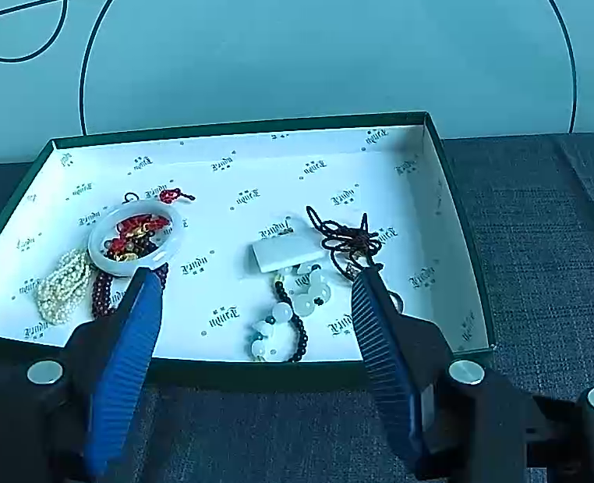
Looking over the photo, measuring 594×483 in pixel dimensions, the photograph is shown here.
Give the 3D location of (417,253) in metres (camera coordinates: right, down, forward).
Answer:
(0.080, 0.009, 0.316)

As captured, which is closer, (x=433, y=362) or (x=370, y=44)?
(x=433, y=362)

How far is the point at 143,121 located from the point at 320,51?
182 mm

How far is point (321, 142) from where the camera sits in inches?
14.98

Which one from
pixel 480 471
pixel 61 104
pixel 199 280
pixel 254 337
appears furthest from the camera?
pixel 61 104

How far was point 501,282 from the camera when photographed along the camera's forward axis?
294 mm

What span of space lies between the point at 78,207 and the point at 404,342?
0.348 meters

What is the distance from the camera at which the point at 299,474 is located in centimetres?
22.9

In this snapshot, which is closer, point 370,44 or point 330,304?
point 330,304

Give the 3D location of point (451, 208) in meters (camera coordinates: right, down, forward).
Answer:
(0.102, -0.019, 0.306)

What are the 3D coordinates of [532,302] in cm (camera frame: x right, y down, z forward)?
(15.0, 4.3, 28.1)

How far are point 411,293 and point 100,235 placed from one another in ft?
0.711

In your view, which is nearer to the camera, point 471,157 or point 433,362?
point 433,362

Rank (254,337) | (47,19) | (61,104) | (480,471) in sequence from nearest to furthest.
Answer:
(480,471)
(254,337)
(47,19)
(61,104)

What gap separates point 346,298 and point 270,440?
100mm

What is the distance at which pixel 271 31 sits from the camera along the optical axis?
0.364 metres

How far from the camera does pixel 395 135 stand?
37.3 centimetres

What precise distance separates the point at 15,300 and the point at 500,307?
0.331 m

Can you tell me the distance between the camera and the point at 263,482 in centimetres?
22.7

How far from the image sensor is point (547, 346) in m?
0.259

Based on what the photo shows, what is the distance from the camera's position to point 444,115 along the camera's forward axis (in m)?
0.420

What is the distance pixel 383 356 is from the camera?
3.75 inches

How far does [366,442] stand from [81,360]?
193 millimetres
